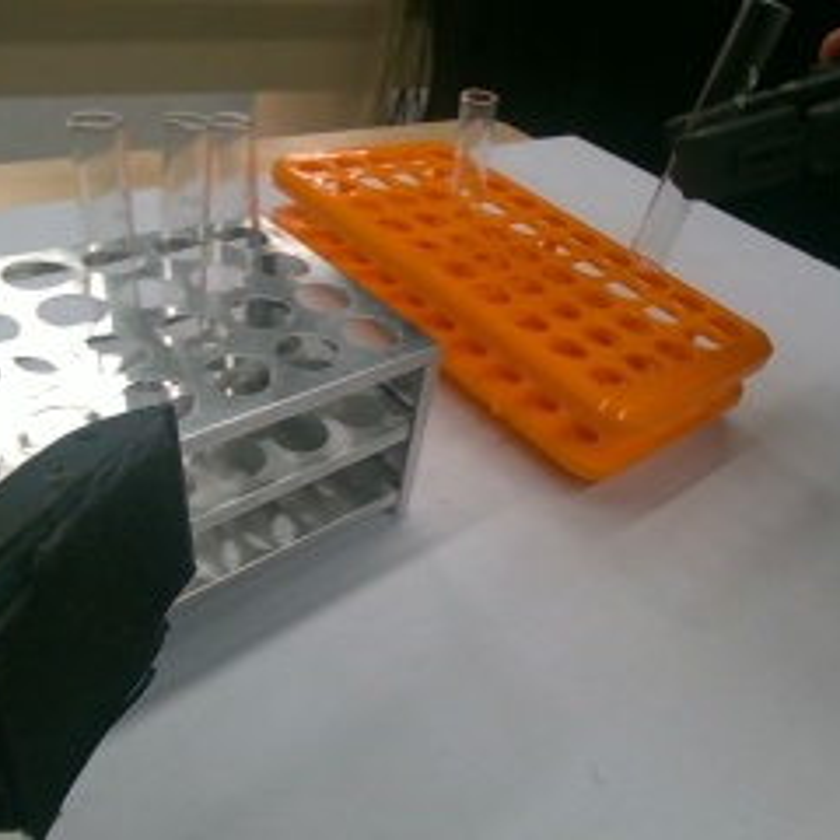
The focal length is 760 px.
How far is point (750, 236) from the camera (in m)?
0.591
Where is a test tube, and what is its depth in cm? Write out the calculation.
Location: (99, 131)
Edges: (95, 114), (113, 250)
Apparent size = √((113 - 95)² + (250 - 114)²) = 137 px
Real size ≈ 4.1 cm
Distance = focal length · real size / apparent size = 760 · 4.1 / 137 = 22.7 cm
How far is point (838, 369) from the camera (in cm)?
44.7
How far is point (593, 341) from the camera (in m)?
0.326
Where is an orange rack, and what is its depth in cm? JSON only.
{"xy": [600, 355], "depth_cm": 30.5}
